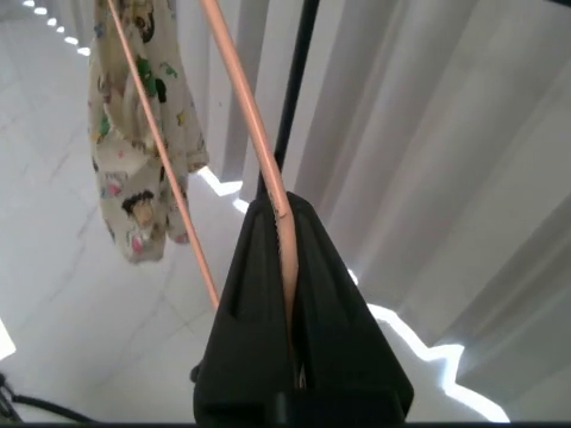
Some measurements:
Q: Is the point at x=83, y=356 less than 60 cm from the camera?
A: no
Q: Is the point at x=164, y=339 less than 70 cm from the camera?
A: no
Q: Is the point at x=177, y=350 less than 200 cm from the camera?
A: yes
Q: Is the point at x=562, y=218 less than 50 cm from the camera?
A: no
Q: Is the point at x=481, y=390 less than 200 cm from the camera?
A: yes
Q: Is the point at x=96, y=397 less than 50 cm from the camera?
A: no
